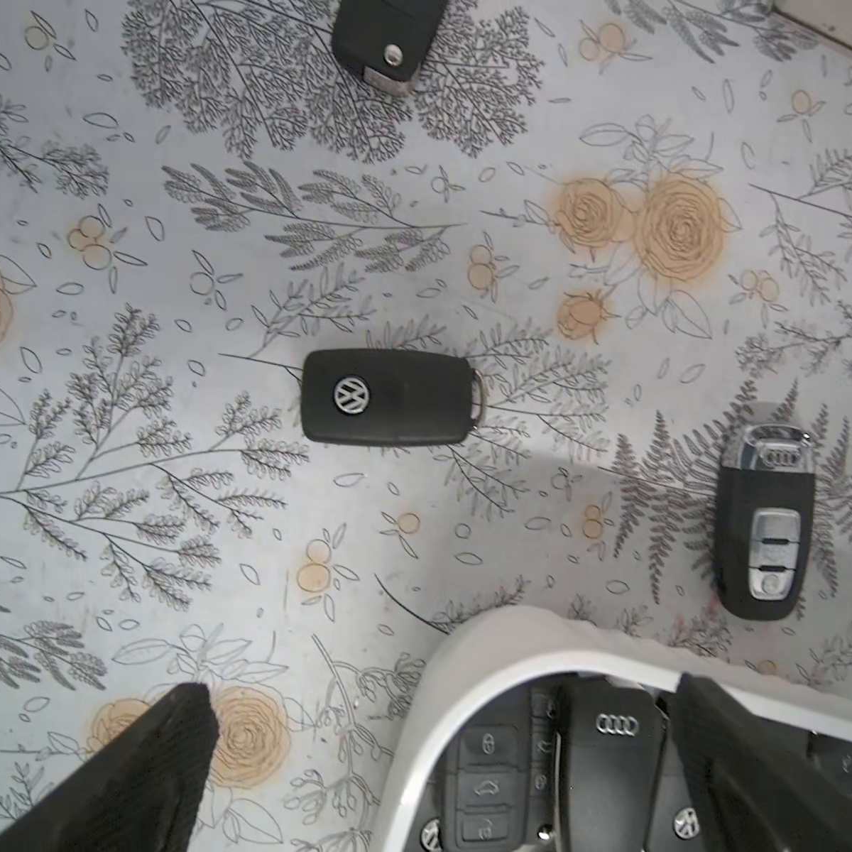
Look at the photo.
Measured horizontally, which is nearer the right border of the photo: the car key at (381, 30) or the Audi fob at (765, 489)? The Audi fob.
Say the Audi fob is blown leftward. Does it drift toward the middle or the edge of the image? The middle.
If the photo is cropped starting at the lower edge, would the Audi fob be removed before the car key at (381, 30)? Yes.
